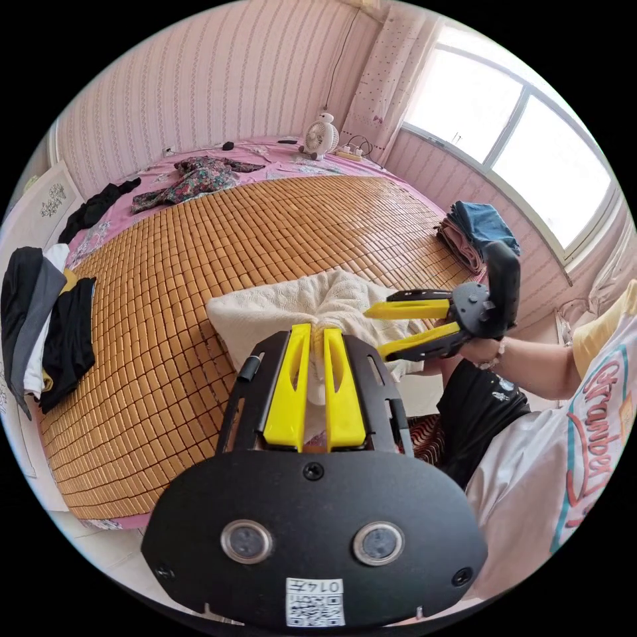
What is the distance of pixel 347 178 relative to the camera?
0.955 meters

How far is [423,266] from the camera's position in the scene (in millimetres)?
661

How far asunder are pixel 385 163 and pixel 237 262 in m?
2.331

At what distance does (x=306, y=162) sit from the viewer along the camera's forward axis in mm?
989

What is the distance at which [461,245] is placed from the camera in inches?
27.06

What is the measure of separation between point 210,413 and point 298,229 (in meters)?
0.608

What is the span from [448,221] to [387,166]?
1693 mm

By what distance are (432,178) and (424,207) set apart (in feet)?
3.099

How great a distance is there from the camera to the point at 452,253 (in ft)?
2.579

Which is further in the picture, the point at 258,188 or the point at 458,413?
the point at 258,188

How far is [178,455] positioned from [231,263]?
19.74 inches

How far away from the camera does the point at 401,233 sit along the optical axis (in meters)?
0.744

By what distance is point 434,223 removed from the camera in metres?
0.911

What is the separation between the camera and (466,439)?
0.326 meters

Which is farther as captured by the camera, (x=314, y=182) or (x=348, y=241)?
(x=314, y=182)

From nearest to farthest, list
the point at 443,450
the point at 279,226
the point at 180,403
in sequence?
the point at 180,403
the point at 443,450
the point at 279,226

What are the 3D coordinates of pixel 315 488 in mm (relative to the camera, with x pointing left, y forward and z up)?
(2, 42, -48)

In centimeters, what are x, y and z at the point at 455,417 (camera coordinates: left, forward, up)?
(-36.1, 38.8, -24.9)

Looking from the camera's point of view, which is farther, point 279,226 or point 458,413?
point 279,226

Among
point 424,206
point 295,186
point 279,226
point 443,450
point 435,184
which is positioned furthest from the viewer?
point 435,184

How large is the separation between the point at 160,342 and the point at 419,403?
1369 millimetres

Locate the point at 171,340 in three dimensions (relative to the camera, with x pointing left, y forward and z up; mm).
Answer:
(349, 351, -38)

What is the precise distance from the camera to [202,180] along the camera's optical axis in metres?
0.610
